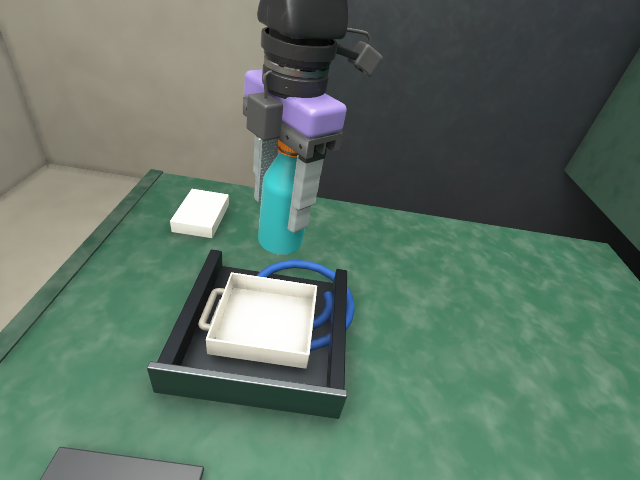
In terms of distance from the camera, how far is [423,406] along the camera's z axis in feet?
1.666

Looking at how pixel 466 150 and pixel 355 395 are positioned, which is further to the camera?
pixel 466 150

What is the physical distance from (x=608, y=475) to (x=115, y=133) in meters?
2.445

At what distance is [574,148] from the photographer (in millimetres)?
1170

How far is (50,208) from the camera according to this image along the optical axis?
1964mm

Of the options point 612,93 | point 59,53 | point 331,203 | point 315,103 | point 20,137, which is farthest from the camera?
point 20,137

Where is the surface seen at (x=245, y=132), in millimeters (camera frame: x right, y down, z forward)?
(-417, -602, 2065)

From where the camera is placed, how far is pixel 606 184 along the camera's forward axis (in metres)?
1.029

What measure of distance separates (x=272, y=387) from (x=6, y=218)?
6.895ft

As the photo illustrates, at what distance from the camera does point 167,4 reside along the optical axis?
1.706 meters

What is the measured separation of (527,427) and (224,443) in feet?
1.322

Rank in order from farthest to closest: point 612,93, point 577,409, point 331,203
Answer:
point 612,93, point 331,203, point 577,409

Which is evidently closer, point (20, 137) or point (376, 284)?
point (376, 284)

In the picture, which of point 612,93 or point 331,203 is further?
point 612,93

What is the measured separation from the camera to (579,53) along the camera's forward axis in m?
1.007

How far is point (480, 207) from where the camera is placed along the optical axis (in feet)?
4.362

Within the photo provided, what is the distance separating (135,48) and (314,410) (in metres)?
2.017

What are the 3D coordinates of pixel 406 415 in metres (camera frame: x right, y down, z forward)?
(0.116, 0.235, 0.494)

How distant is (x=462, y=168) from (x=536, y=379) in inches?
32.52

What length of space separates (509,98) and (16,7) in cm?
222.8

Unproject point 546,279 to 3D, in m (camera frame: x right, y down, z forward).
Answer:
(0.467, 0.082, 0.762)

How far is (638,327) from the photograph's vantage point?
68.9cm

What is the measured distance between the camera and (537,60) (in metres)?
1.025
